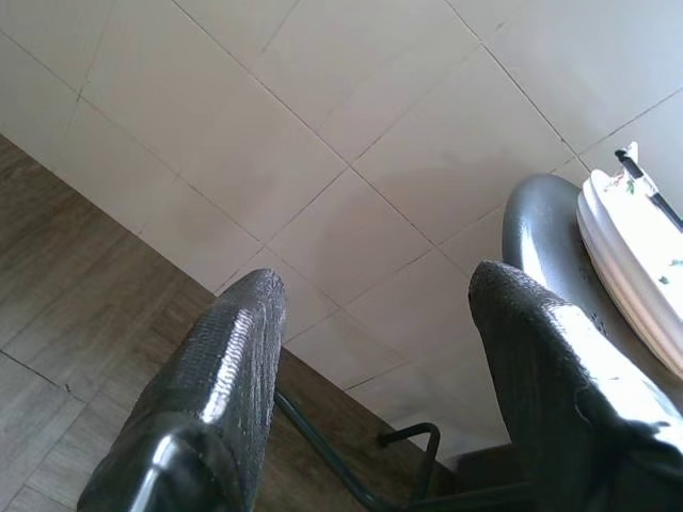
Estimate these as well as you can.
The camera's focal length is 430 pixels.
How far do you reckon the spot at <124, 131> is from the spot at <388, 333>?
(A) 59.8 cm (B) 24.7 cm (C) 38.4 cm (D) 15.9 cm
(A)
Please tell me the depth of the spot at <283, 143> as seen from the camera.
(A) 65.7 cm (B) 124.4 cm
(A)
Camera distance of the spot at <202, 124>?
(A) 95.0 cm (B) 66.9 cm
(B)
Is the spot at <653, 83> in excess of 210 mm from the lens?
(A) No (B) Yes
(B)
